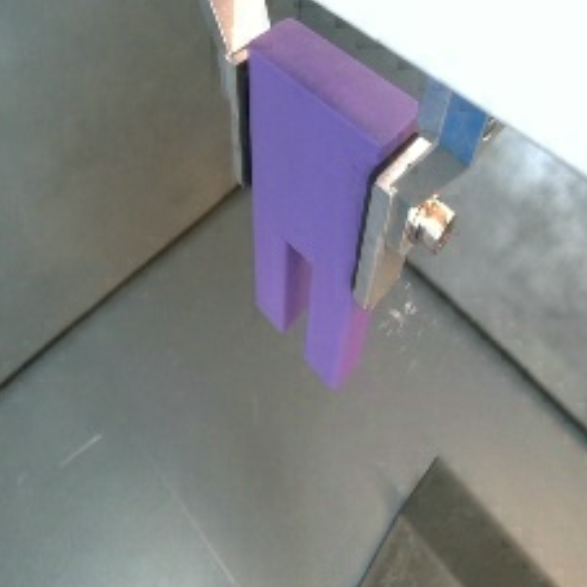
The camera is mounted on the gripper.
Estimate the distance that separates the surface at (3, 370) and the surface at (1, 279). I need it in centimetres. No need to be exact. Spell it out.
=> five centimetres
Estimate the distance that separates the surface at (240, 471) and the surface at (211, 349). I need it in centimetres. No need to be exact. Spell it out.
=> eight centimetres
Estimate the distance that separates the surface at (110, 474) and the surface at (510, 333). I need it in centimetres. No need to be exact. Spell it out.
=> thirty-three centimetres
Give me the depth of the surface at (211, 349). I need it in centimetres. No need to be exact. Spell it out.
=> thirty-three centimetres
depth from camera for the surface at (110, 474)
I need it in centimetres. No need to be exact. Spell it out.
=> twenty-eight centimetres
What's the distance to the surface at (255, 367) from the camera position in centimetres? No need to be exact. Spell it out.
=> thirty-two centimetres
